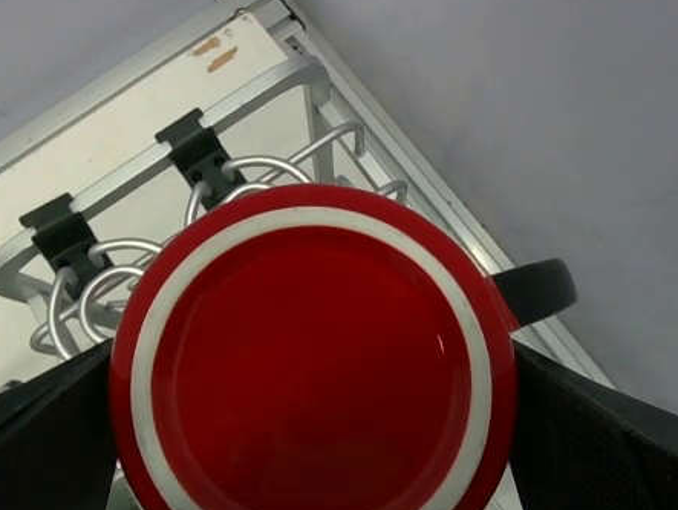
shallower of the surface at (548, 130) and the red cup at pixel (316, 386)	the red cup at pixel (316, 386)
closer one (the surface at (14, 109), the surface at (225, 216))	the surface at (225, 216)
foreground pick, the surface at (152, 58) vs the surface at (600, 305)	the surface at (600, 305)
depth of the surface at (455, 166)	0.475 metres
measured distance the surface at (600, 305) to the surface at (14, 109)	0.476 metres
